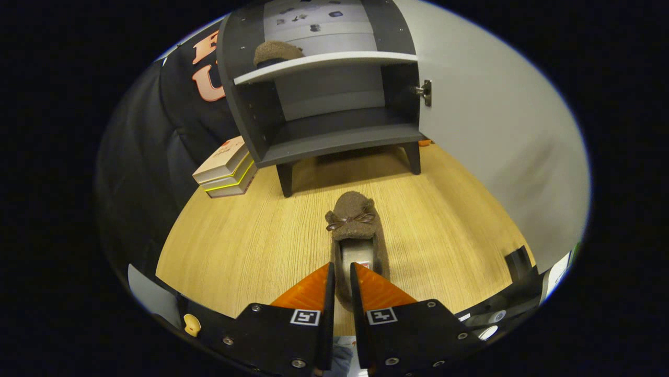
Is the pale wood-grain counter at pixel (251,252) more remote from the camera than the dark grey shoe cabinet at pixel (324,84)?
No
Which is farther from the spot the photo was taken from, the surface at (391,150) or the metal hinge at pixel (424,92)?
surface at (391,150)
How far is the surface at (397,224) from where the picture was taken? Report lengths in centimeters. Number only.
29.9
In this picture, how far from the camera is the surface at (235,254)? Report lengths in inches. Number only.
11.4
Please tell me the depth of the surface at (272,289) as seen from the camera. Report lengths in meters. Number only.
0.230
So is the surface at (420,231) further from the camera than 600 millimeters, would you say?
No
